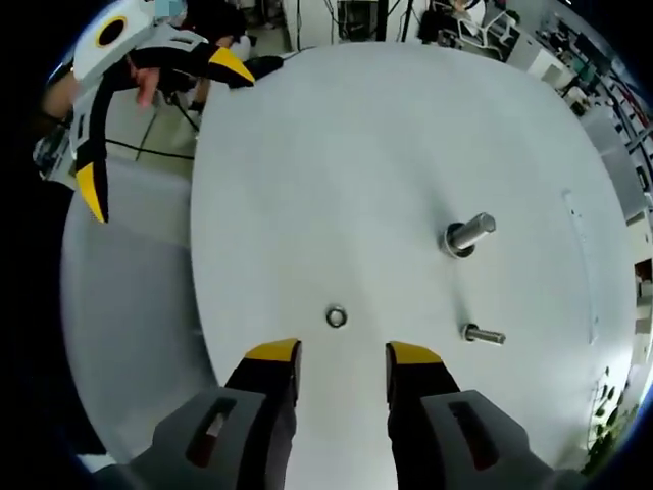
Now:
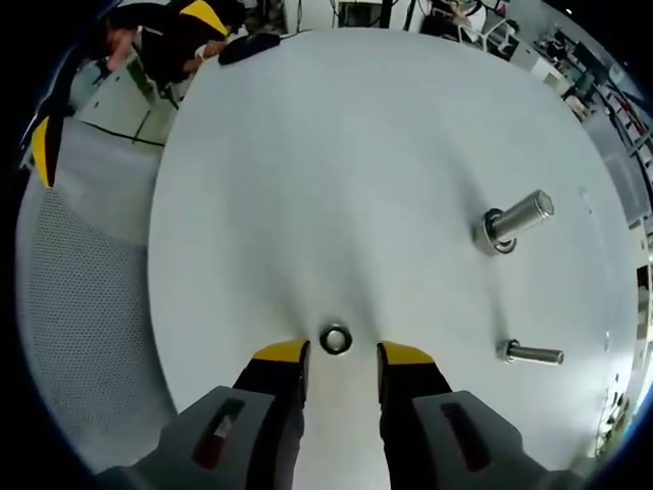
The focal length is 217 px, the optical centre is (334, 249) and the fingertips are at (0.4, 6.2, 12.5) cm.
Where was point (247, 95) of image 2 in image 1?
[260, 121]
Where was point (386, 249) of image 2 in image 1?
[370, 256]
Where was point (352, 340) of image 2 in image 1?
[347, 317]
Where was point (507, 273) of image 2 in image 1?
[467, 273]
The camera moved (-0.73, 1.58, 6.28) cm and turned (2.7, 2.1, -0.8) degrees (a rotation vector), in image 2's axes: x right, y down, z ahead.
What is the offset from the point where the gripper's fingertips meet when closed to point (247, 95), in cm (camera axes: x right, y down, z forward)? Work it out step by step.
Same point in image 1: (260, 121)
Lens distortion: too large to triangulate
Estimated depth ≈ 18.8 cm
Right of the camera ≈ -10.0 cm
Down from the camera ≈ -17.7 cm
From the fingertips = (right, down, depth) - fingertips = (-10.0, -17.7, 18.8) - (0.4, 6.2, 12.5) = (-10.4, -23.9, 6.3) cm
Would the fingertips close on that exact spot? no
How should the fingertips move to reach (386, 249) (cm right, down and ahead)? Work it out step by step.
Same point in image 1: (370, 256)
Lens distortion: small
Corrected for the turn = (370, 256) rotated by (-2.7, -2.1, 0.8) degrees = (362, 267)
Parallax in x = 362 - 386 = -24 px
Pixels from centre = 362 - 334 = 28 px
Depth = (focal length · move right - pixels from centre · move ahead) / parallax = (217 · (-0.73) - 28 · 6.28) / (-24) = (-158.41 - 175.84) / (-24) = -334.25 / (-24) = 13.9 cm
Right of the camera = (x - centre x) · depth / focal length = (386 - 334) · 13.9 / 217 = 3.3 cm
Down from the camera = (y - centre y) · depth / focal length = (249 - 249) · 13.9 / 217 = 0.0 cm
From the fingertips = (right, down, depth) - fingertips = (3.3, 0.0, 13.9) - (0.4, 6.2, 12.5) = (2.9, -6.2, 1.4) cm
Would the fingertips close on that exact spot? no
